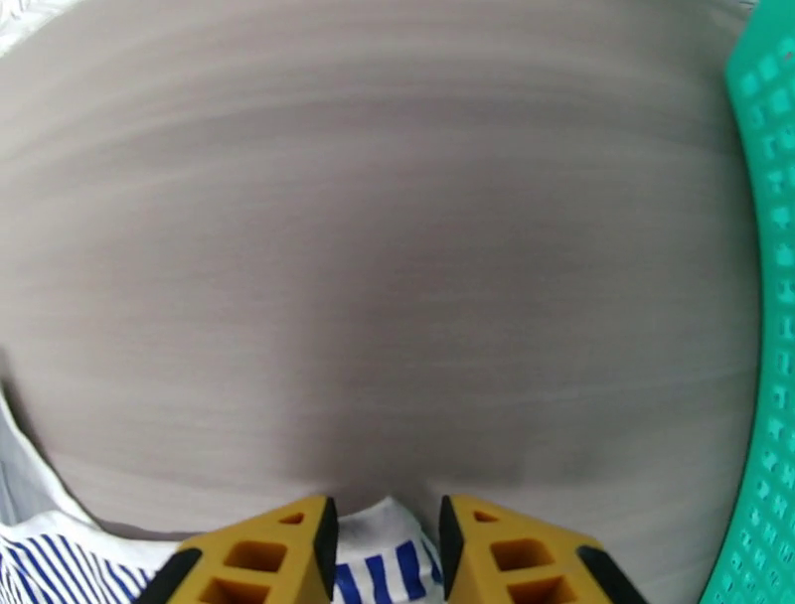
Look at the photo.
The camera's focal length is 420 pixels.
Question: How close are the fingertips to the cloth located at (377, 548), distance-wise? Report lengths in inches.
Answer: 0.9 in, roughly.

